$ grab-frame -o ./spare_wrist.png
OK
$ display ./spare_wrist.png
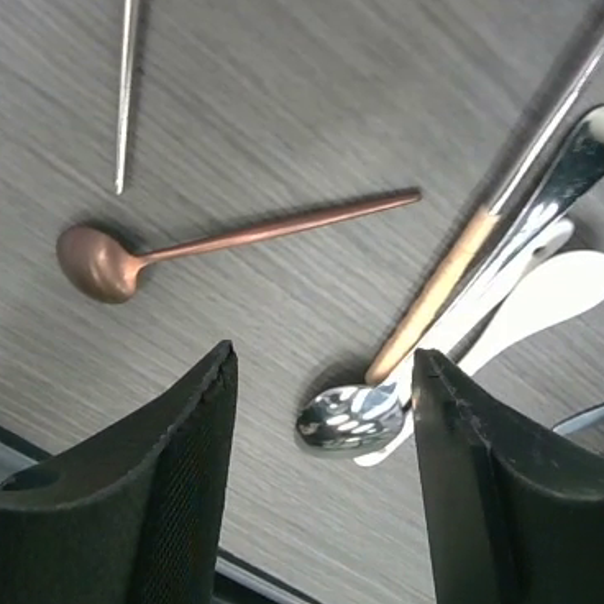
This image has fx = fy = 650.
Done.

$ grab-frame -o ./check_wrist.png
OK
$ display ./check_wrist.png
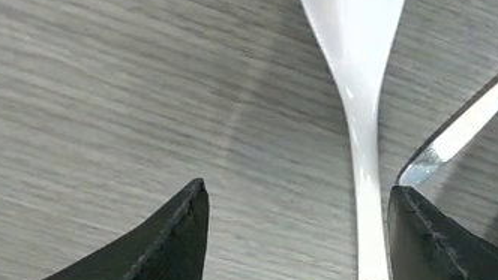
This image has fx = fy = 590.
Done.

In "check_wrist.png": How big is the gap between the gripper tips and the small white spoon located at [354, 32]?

43mm

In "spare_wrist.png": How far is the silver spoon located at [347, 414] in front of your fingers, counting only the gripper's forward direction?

34mm

